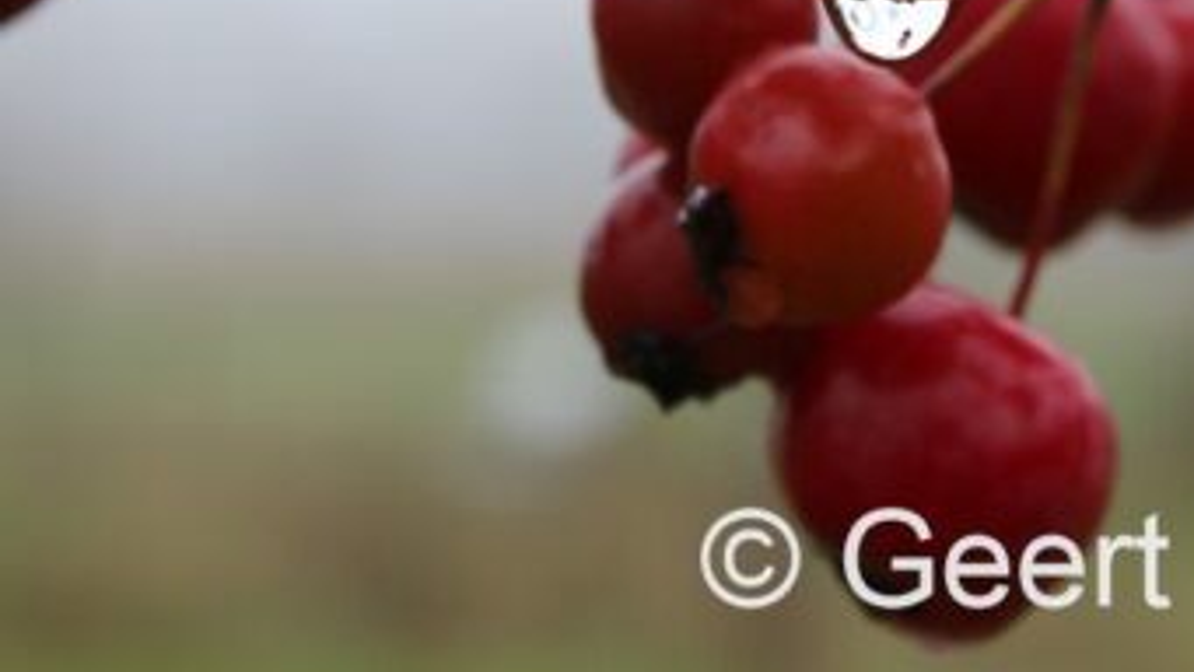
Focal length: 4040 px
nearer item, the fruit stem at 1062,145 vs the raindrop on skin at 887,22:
the raindrop on skin
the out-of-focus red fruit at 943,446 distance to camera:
232 mm
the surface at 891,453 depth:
231 mm
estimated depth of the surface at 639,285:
232 mm
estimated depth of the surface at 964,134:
257 mm
